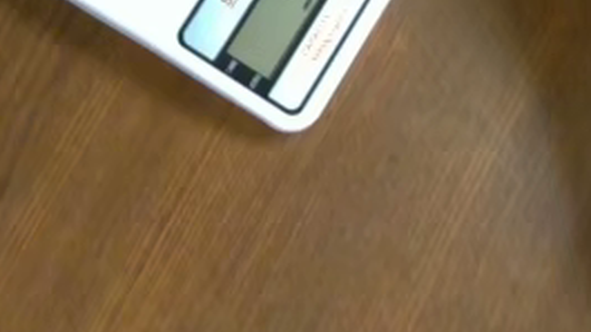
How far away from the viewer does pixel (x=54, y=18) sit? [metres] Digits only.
0.290

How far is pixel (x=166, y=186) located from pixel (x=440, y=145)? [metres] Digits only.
0.112

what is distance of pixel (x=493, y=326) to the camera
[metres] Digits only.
0.295

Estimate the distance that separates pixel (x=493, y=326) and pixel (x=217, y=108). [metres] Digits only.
0.141

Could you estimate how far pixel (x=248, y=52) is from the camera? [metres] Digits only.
0.276

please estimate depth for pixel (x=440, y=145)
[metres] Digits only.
0.299

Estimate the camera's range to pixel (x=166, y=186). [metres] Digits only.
0.289

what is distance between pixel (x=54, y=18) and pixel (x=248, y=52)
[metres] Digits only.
0.084

